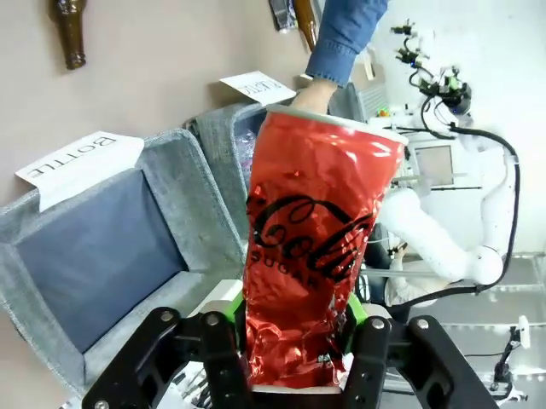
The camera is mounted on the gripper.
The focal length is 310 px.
Query: Of the two, the spot at pixel (369, 56) and the BOTTLE basket at (188, 196), which is closest to the camera?
Result: BOTTLE basket at (188, 196)
Query: What is the true 3D distance from the red can at (316, 256) to the BOTTLE basket at (188, 196)? In millimetres, please. A rough figure will do. Leave out the unit.
Result: 356
Query: closest to cam between the spot at pixel (523, 210) and the red can at (316, 256)?
Result: red can at (316, 256)
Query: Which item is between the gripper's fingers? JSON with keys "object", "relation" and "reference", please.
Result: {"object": "crumpled red can", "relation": "between", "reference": "gripper fingers"}
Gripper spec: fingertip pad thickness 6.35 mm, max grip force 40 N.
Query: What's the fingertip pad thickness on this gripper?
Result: 6.35 mm
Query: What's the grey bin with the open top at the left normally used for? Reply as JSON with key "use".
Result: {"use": "storing or sorting items"}
Query: The spot at pixel (487, 31) further away than the spot at pixel (20, 131)?
Result: yes
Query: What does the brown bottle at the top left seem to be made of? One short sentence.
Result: It seems to be made of brown glass.
